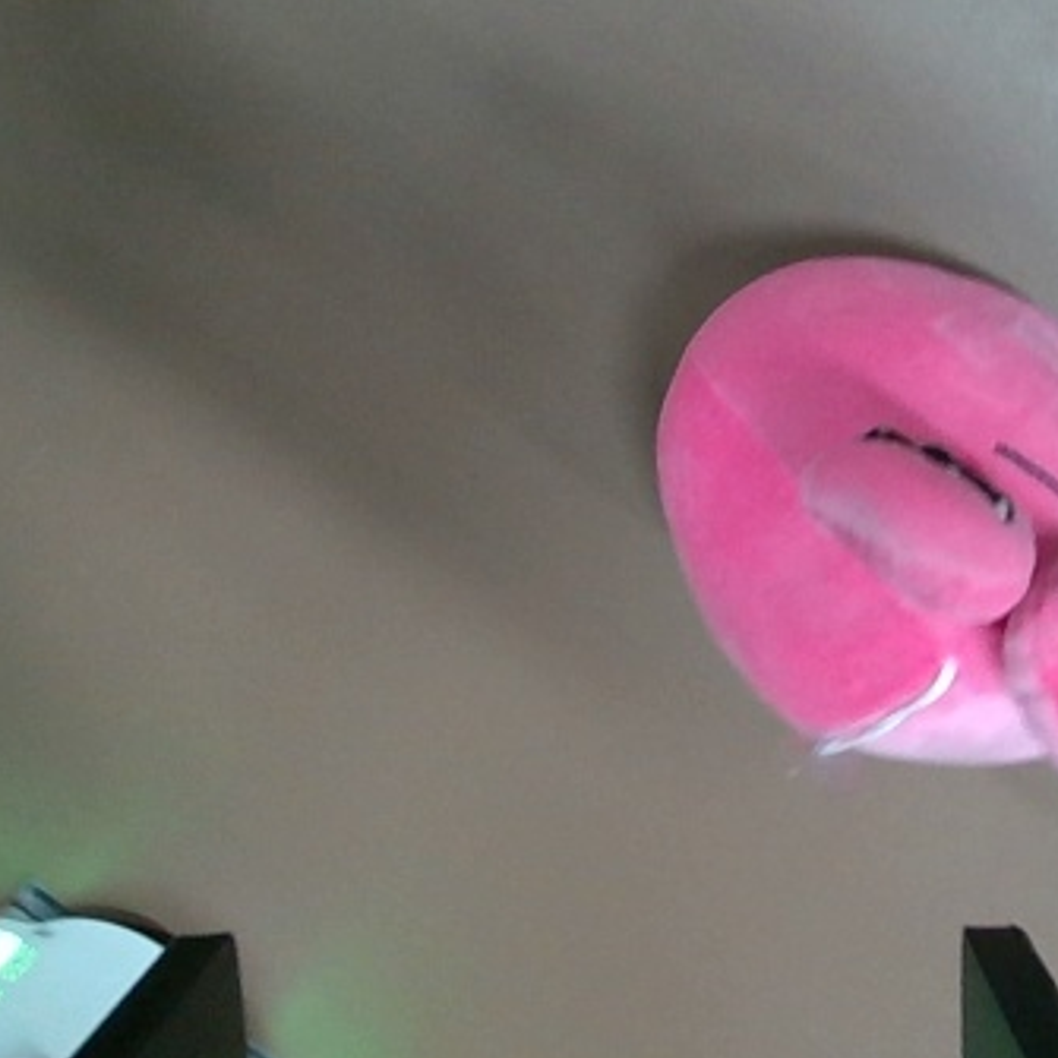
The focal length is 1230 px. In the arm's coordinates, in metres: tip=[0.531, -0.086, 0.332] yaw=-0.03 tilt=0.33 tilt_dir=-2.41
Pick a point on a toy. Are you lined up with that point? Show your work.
Toy: at (923, 516)
Where the gripper would land: (809, 478)
Offset right in the image ≈ 0.035 m
Offset up in the image ≈ 0.013 m, ignoring height (the point only appears below the landing spot because of the viewpoint)
Image right, in the arm's axes = (cos(yaw), sin(yaw)) = (cos(-0.03), sin(-0.03)) = (1.000, -0.030)
Image up, in the arm's axes = (-sin(yaw), cos(yaw)) = (0.030, 1.000)
Move = offset right × image right + offset up × image up = 0.035 × (1.000, -0.030) + 0.013 × (0.030, 1.000) = (0.035, 0.012) m
Goal = tip + move = (0.531, -0.086) + (0.035, 0.012) = (0.566, -0.074) m
Distance to move = √(0.035² + 0.012²) = 0.037 m
Lined up (within 0.02 m)? 0.037 ≥ 0.02, so no
